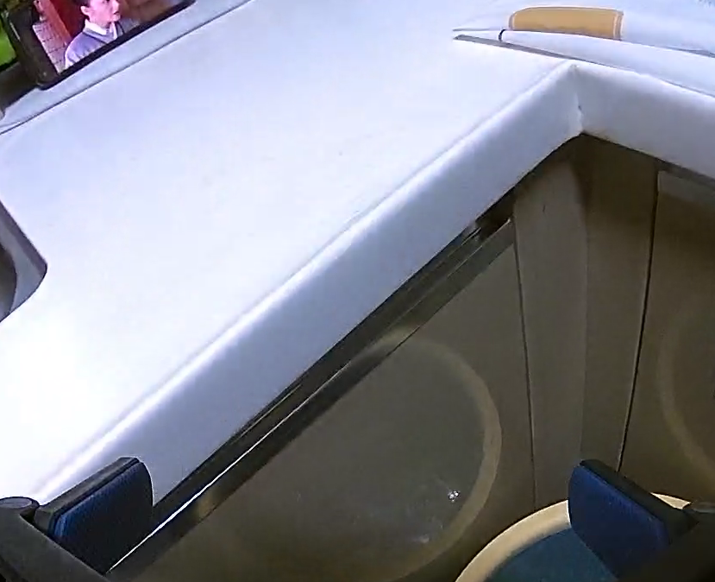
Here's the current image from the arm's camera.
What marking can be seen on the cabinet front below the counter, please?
It has a large circular outline in a lighter beige.
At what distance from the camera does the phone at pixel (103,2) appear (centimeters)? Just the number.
50.0
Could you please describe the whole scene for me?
A white countertop with a corner fills much of the view, with a lit screen at the top left and a white item with a tan part at the top right. Below the counter are beige cabinet fronts, and a round object with a cream rim is at the bottom right. Two dark blue gripper pads reach in from the bottom edge.
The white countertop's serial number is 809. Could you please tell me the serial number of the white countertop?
It is 809.
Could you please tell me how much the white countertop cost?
The photo can't tell me that.
